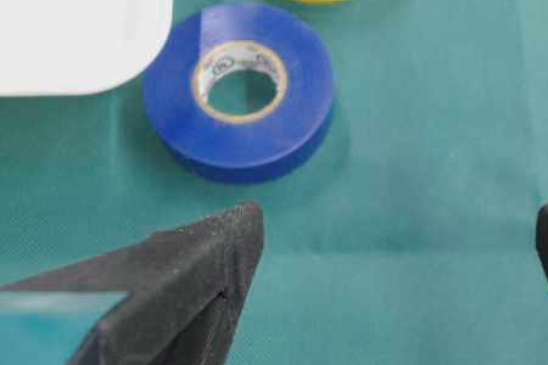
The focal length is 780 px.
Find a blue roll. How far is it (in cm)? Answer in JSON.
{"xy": [228, 38], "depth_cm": 31.5}
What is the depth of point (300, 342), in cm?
28.8
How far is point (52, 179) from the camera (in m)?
0.306
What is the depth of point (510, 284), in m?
0.302
